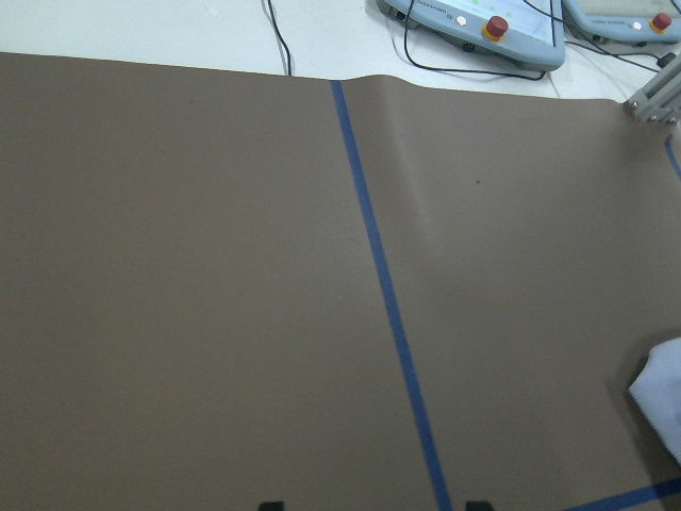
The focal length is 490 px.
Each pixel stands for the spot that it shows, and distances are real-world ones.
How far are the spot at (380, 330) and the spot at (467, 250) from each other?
11.5 cm

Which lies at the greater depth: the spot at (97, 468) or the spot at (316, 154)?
the spot at (316, 154)

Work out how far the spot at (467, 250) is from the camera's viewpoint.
42.8 cm

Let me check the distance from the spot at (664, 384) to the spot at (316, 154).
35.7 cm

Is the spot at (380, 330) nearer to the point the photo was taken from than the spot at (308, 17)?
yes

